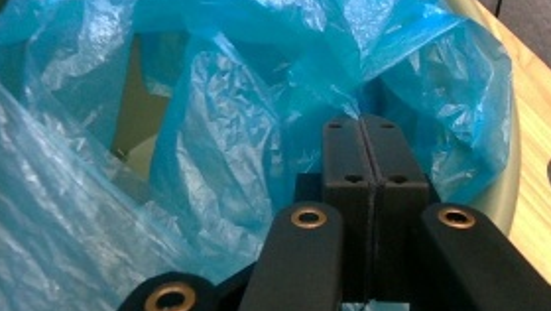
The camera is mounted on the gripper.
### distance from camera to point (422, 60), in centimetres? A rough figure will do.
It's roughly 12 cm from the lens.

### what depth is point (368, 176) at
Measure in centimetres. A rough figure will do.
That's 8 cm.

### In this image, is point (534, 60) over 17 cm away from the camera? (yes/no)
yes

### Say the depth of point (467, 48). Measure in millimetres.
Approximately 121 mm.

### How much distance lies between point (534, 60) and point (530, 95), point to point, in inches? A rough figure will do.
Best guess: 2 in.

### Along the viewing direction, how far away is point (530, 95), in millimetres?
Its depth is about 388 mm.

